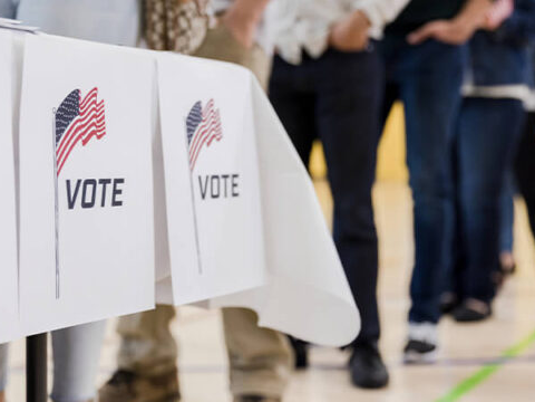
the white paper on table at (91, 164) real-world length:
10.8 in
